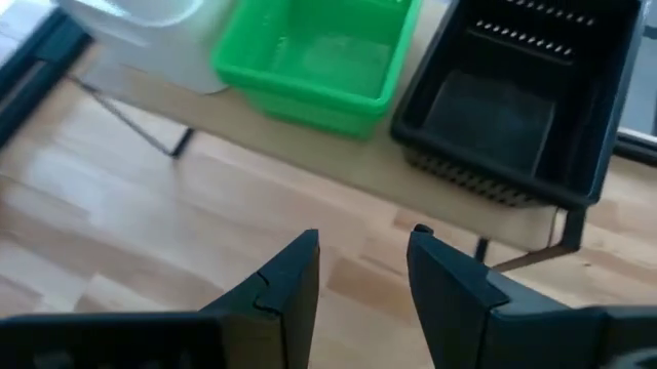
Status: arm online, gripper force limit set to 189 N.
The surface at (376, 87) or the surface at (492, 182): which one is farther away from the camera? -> The surface at (376, 87)
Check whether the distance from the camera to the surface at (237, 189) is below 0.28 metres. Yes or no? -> No
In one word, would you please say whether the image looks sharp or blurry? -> Blurry
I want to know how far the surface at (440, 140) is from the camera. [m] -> Approx. 0.188 metres
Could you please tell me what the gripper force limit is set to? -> The gripper force limit is set to 189 N.
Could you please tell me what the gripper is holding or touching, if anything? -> Nothing; it's empty.
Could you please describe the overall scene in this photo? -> A dark two-fingered gripper is seen from above, over a light wood-patterned floor. Beyond it is a narrow tan surface on dark metal legs, holding a whitish container, a green basket and a black basket.
